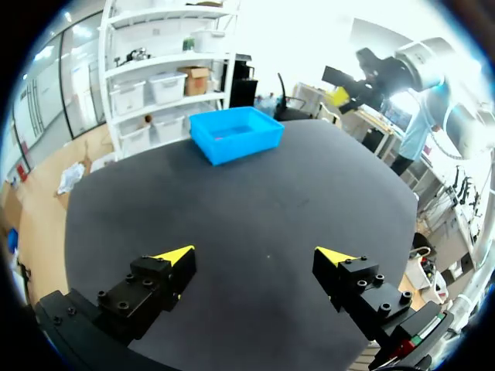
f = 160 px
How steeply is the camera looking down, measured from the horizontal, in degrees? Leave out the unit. 45
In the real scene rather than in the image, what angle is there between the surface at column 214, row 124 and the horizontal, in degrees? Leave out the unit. 85
